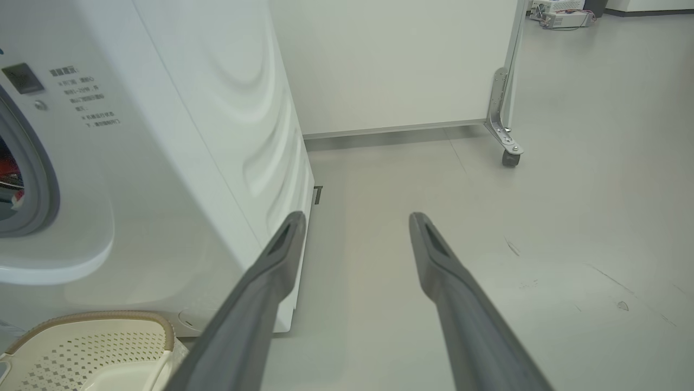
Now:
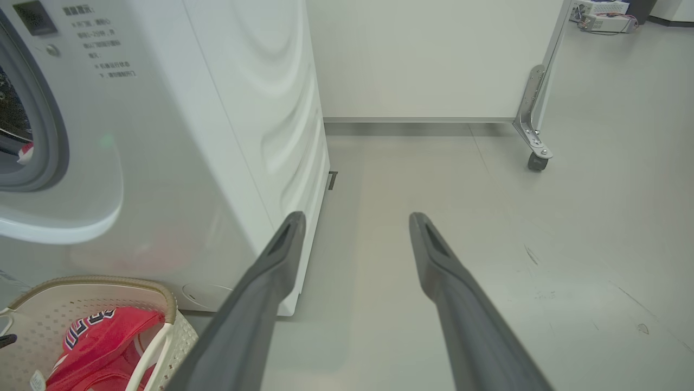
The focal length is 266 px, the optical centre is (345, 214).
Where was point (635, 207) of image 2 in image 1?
[606, 191]
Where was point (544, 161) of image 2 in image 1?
[516, 156]
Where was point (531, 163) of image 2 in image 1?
[505, 160]
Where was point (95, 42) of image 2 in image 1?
[81, 97]
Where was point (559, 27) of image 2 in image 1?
[515, 31]
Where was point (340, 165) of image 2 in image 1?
[324, 180]
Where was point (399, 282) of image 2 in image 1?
[390, 287]
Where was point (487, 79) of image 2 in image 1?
[455, 85]
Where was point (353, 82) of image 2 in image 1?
[328, 99]
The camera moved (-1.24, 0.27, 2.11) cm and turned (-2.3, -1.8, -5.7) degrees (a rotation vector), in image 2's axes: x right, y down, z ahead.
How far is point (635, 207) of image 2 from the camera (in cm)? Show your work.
Same point in image 1: (606, 191)
Lens distortion: too large to triangulate
Depth ≈ 63.0 cm
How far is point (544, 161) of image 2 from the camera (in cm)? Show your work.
Same point in image 1: (516, 156)
Lens distortion: small
With the camera's turn undone = (516, 156) rotated by (2.3, 1.8, 5.7) degrees = (535, 162)
Disparity in x = 535 − 544 = -9 px, too small to triangulate
Depth ≈ 71.9 cm
